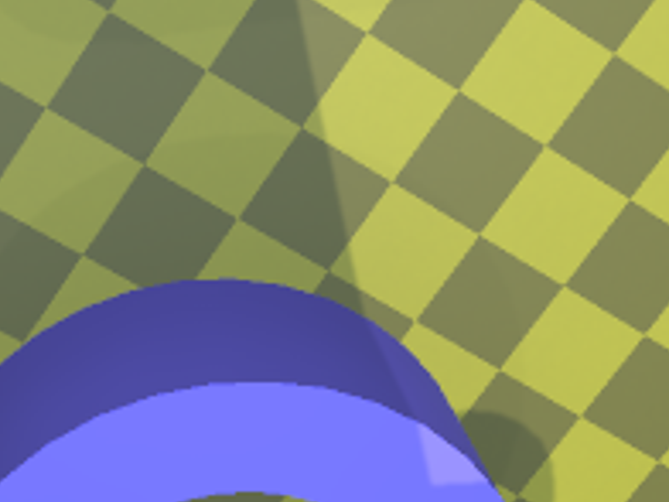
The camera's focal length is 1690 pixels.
Measured point to point, the surface at (x=216, y=172) and the surface at (x=616, y=346) are 0.04 meters apart.
The distance between the lens and the surface at (x=506, y=216) is 0.15 meters.
The surface at (x=510, y=251) lies at roughly 0.15 meters from the camera.
The distance from the camera to the surface at (x=616, y=346) is 0.16 meters.
Judging by eye, the surface at (x=216, y=172) is 0.14 meters from the camera.
